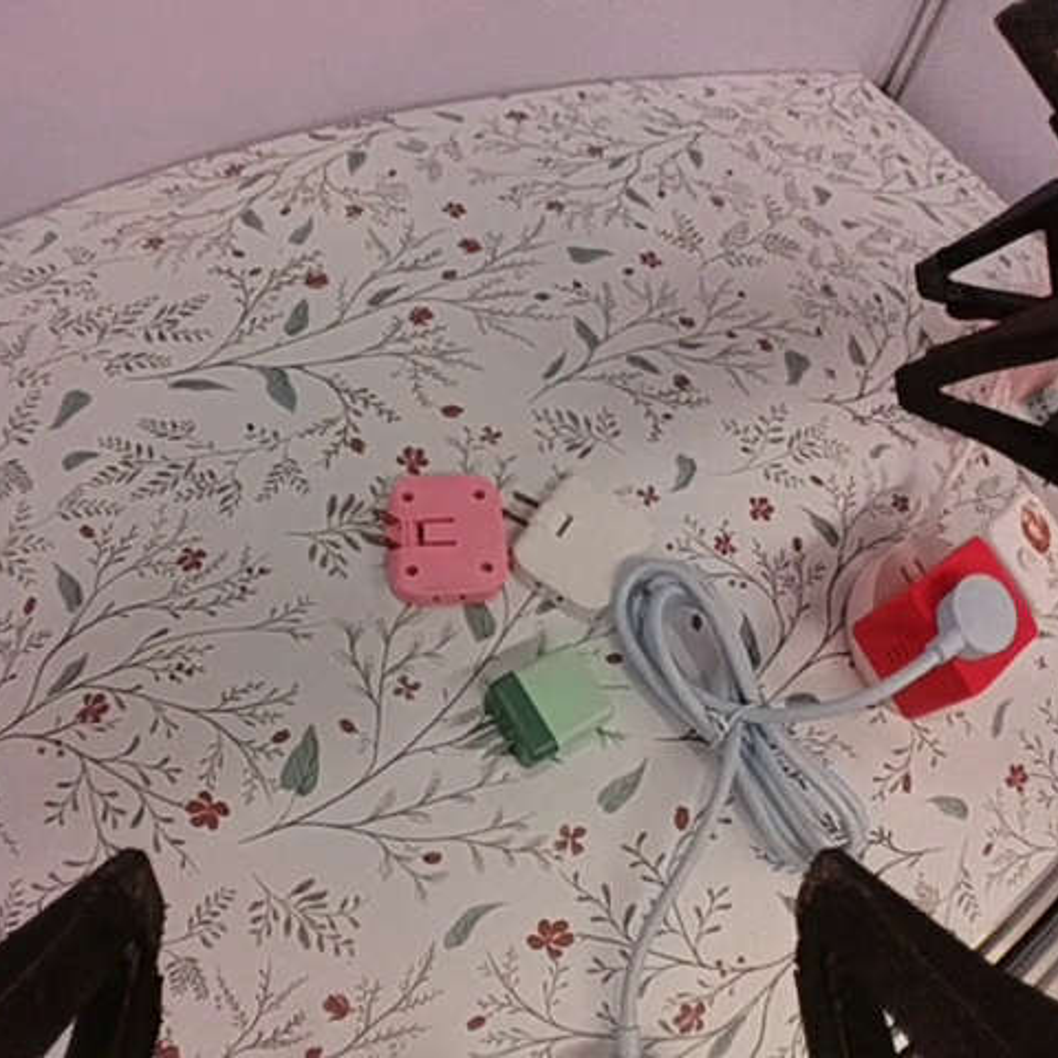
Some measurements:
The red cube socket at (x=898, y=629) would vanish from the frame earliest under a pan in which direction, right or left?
left
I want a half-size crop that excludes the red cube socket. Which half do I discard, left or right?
right
